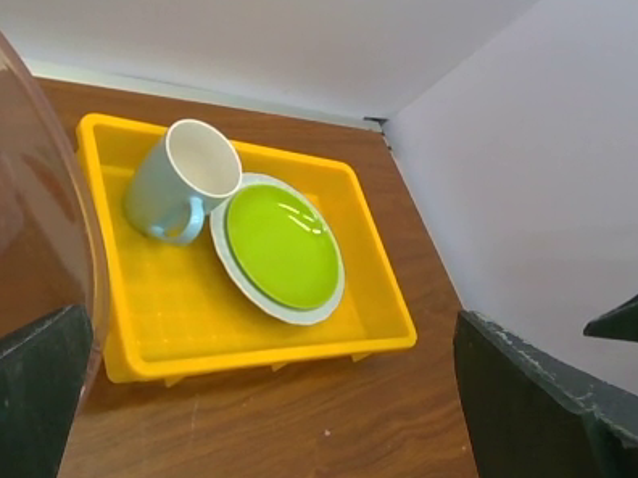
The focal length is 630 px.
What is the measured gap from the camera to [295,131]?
2.886 feet

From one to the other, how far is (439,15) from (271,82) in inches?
9.93

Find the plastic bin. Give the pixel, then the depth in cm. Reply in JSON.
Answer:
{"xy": [155, 303], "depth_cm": 58.1}

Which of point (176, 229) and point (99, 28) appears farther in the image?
point (99, 28)

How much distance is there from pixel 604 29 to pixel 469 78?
0.212m

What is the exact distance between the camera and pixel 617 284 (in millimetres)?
874

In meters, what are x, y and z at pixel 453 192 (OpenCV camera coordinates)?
(0.220, -0.077, 1.037)

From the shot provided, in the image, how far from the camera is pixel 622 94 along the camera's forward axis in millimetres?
860

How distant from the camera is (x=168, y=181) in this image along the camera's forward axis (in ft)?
1.786

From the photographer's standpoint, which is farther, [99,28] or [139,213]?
[99,28]

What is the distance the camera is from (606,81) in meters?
0.874

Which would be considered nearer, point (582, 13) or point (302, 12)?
point (302, 12)

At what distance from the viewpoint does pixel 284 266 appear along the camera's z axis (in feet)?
2.213

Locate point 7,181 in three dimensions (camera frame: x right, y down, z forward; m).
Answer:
(-0.217, -0.040, 0.427)

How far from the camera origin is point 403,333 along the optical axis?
73.4 cm

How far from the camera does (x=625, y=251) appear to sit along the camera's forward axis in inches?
34.10

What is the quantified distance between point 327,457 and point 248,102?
466 mm
